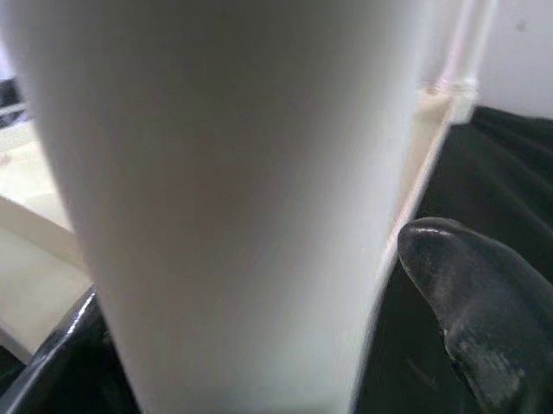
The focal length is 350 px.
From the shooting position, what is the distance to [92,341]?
2.38 inches

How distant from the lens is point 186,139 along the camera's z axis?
0.044 metres

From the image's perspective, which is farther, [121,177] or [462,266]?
[462,266]

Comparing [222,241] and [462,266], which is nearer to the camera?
[222,241]

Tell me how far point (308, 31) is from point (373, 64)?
3.2 cm

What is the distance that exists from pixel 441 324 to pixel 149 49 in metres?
0.074

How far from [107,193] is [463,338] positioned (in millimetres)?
67

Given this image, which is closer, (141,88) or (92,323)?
(141,88)

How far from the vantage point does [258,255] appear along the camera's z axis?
2.01 inches

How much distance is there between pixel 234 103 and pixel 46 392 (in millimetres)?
53

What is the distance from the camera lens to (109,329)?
0.207 ft

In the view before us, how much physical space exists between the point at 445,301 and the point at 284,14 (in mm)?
63

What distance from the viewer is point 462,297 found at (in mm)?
68

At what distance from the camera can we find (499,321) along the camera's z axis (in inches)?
2.38

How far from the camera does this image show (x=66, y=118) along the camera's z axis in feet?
0.185

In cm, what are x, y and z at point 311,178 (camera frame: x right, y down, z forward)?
(0.5, -0.4, 5.0)

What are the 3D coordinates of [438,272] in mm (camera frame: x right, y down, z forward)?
(35, 15, 76)

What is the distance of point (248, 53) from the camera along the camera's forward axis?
0.134 feet

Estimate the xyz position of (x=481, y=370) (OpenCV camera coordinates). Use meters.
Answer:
(0.037, 0.030, 0.063)

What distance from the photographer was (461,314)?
6.7cm
